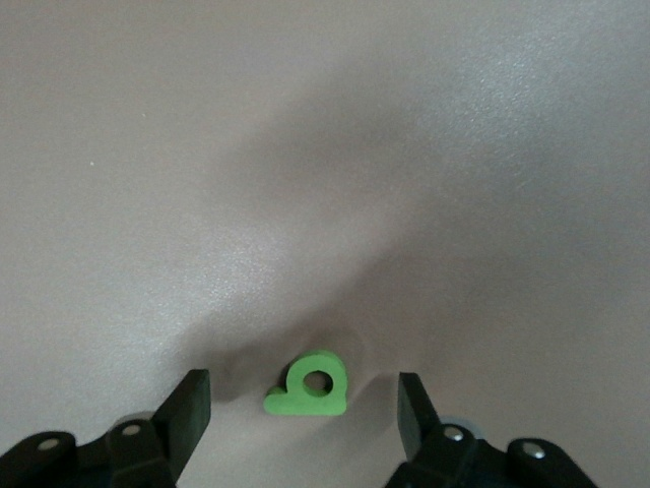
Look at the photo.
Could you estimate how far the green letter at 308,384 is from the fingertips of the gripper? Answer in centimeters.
0.8 centimeters

